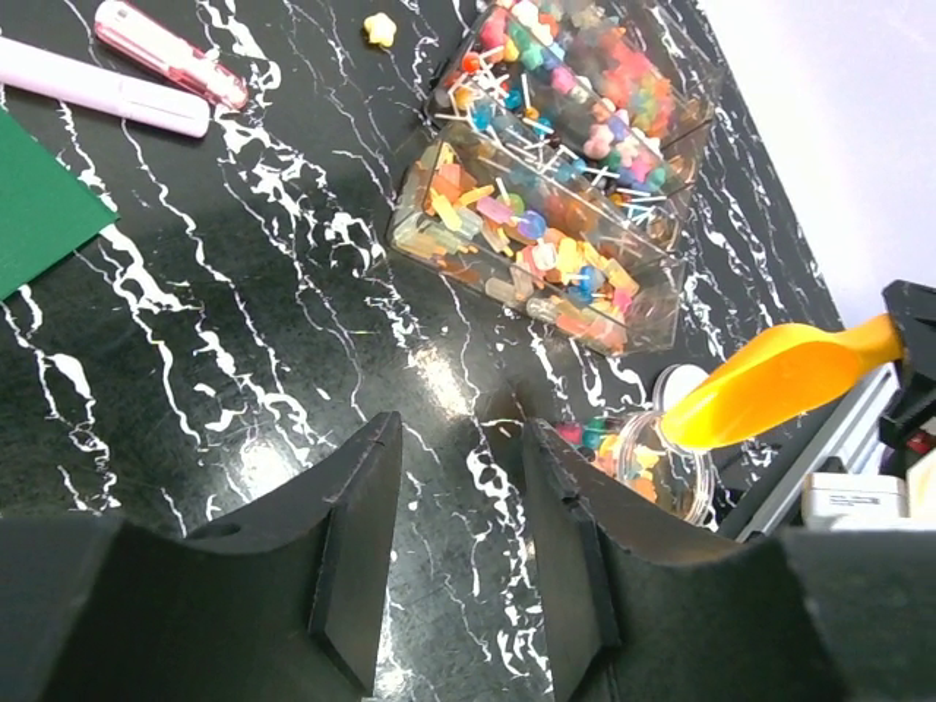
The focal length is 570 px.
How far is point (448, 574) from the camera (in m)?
0.386
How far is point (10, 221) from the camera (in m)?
0.287
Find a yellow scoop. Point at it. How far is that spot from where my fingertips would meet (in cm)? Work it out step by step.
Where the fingertips would meet: pixel (462, 430), depth ~ 14.9 cm
Yellow scoop: pixel (794, 369), depth ~ 35.4 cm
Forward = object depth - fingertip depth = 35.4 - 14.9 = 20.5 cm
Right of the fingertips ~ 20.5 cm
Down from the fingertips ~ -1.1 cm
Total distance = sqrt(forward**2 + right**2 + down**2) = sqrt(20.5**2 + 20.5**2 + (-1.1)**2) = 29.0 cm
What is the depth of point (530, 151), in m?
0.469
